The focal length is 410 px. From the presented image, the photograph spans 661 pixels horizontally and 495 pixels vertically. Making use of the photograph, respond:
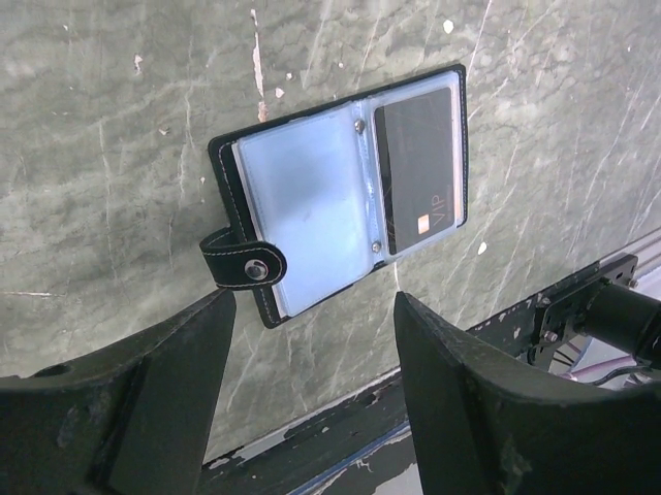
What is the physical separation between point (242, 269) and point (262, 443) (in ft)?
0.45

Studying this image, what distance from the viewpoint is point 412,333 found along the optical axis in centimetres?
11.7

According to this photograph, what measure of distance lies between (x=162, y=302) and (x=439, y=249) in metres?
0.18

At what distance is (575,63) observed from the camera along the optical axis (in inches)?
11.85

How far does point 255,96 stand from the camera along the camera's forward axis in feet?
0.58

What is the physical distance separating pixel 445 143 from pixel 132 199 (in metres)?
0.17

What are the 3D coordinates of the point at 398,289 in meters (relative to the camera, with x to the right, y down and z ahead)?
(0.046, 0.026, 0.272)

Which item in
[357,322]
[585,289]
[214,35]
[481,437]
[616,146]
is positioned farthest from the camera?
[585,289]

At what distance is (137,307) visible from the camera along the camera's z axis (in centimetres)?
17.8

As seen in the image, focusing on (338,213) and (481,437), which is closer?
(481,437)

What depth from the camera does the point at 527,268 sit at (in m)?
0.36

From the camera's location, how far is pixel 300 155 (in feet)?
0.62

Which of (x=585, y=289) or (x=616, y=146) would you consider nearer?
(x=616, y=146)

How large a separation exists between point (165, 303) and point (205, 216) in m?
0.04

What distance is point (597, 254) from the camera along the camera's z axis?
43.8 cm

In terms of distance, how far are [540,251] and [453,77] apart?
0.21 m

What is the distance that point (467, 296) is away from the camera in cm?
32.2

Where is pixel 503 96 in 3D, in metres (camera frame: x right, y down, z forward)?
(0.116, -0.103, 0.268)

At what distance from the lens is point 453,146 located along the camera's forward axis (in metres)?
0.24

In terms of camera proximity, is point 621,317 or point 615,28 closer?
point 615,28

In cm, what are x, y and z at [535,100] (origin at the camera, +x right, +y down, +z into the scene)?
(14.8, -10.8, 28.9)

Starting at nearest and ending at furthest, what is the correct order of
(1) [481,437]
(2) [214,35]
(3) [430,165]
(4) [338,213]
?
(1) [481,437], (2) [214,35], (4) [338,213], (3) [430,165]
